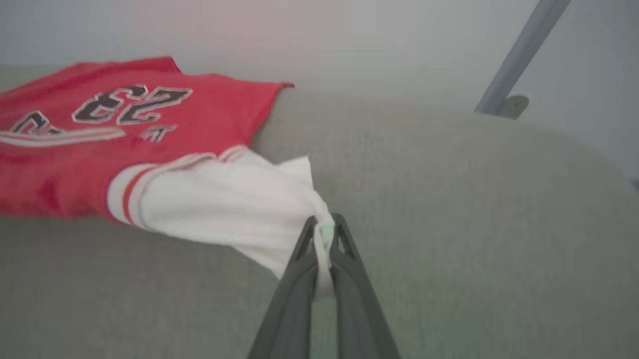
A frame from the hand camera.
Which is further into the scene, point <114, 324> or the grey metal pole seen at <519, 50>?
the grey metal pole seen at <519, 50>

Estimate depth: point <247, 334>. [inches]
6.2 in

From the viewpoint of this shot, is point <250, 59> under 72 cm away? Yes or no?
yes

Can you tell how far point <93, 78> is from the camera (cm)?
30.4 cm

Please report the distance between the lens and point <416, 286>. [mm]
174 mm

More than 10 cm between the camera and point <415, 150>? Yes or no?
yes

